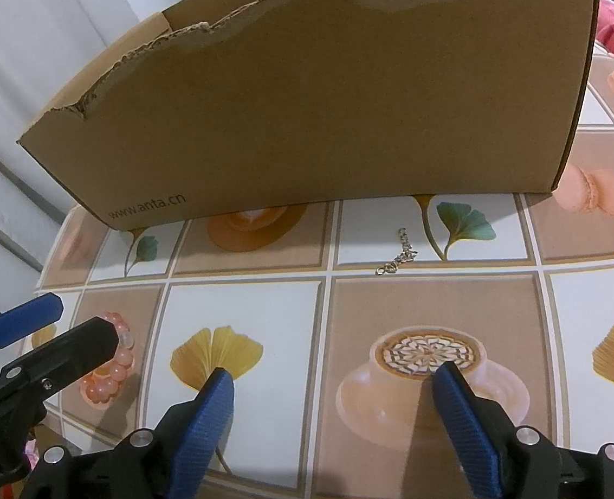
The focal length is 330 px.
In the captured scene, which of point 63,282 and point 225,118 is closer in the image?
point 225,118

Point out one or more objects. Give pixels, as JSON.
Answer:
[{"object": "thin chain", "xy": [404, 257]}]

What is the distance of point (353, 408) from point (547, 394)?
0.248 ft

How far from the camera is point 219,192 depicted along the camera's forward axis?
0.178m

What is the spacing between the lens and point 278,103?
0.403 ft

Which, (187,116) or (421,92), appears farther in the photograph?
(187,116)

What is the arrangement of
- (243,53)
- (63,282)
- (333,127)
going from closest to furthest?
(243,53) < (333,127) < (63,282)

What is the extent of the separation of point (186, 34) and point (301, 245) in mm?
110

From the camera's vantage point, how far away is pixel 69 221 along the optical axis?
289 millimetres

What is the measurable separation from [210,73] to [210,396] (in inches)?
4.52

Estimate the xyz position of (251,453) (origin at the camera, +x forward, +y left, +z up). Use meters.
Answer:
(0.116, 0.024, -0.082)

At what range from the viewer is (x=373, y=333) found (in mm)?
128

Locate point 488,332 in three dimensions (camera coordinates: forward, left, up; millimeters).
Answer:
(113, -70, -31)

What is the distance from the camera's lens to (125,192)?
0.605ft

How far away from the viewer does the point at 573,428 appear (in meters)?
0.078

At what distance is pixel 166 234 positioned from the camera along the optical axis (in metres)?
0.205

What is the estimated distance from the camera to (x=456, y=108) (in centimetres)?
11.0

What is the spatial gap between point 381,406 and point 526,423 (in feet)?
0.185
